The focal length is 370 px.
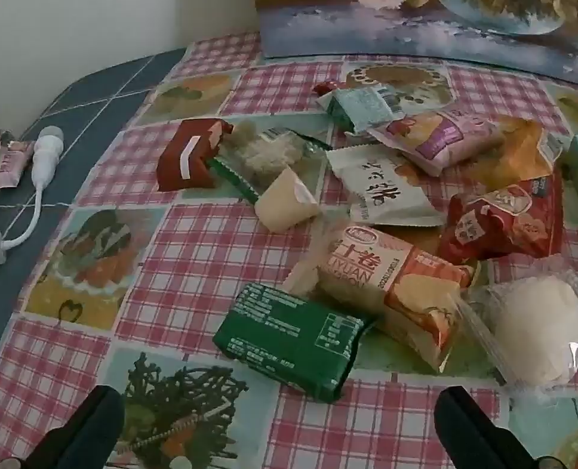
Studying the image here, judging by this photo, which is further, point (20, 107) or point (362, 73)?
point (20, 107)

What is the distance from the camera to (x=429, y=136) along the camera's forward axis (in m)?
0.24

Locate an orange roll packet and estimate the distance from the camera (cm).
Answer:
(390, 285), 17.5 cm

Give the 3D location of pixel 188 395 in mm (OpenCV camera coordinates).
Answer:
(-58, 92, 191)

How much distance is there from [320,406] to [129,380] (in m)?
0.12

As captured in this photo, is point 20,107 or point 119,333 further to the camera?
point 20,107

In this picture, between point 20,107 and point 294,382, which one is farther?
point 20,107

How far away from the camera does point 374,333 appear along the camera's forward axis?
7.77 inches

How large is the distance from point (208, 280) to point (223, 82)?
0.960 ft

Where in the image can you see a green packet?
[293, 330]

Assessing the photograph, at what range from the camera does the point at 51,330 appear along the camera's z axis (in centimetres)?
23.8

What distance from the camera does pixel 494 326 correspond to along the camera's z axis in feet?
0.51

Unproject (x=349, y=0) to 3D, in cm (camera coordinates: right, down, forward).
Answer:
(7.5, -29.0, 38.0)

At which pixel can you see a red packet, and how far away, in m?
[503, 224], 0.170 m

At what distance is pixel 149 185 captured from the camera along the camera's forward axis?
32.2 centimetres

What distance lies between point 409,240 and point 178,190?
19.5 cm

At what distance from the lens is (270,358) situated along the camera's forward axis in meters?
0.17

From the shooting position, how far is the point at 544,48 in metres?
0.33

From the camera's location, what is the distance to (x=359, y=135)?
0.937 feet

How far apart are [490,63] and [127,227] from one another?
450 millimetres
